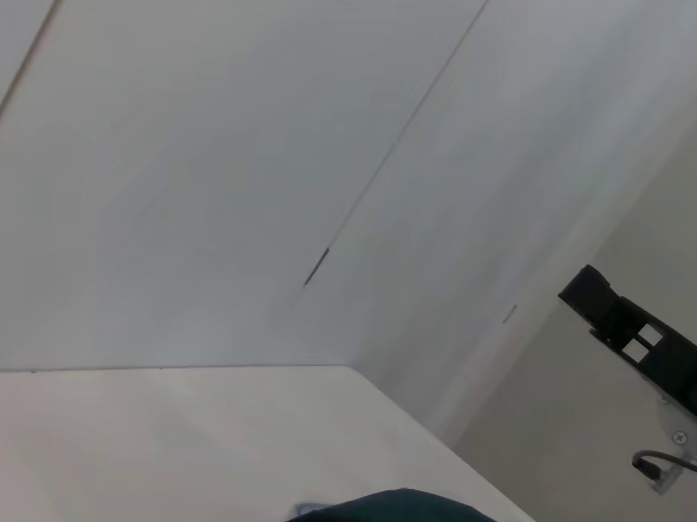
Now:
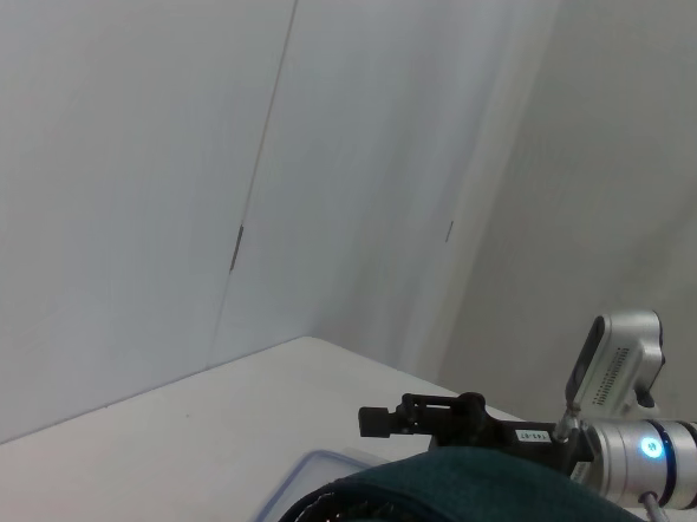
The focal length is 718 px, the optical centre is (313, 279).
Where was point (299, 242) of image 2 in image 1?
[372, 279]
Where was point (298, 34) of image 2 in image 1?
[436, 95]
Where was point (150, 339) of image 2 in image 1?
[217, 322]
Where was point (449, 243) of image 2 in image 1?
[506, 325]
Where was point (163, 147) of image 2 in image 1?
[289, 159]
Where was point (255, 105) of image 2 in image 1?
[378, 146]
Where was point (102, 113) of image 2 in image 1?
[251, 117]
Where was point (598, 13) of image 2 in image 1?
out of view
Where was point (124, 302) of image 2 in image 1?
[209, 283]
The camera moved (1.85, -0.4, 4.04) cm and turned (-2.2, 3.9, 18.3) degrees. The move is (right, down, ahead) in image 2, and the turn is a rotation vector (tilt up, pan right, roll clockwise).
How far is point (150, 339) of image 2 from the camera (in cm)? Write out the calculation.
Same point in image 1: (217, 322)
Lens distortion: small
Without the rotation = (217, 322) rotated by (2.2, -3.9, -18.3) degrees = (182, 331)
Shift in x = 182 - 150 = 32 px
Pixels from centre = 182 - 313 = -131 px
Depth = (focal length * move right - pixels from centre * move ahead) / shift = (718 * 1.85 - (-131) * 4.04) / 32 = (1328.3 - (-529.24)) / 32 = 1857.54 / 32 = 58.0 cm
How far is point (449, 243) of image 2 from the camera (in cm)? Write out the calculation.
Same point in image 1: (506, 325)
Lens distortion: small
Without the rotation = (506, 325) rotated by (2.2, -3.9, -18.3) degrees = (455, 243)
Shift in x = 455 - 449 = 6 px, too small to triangulate
Depth: about 138.8 cm
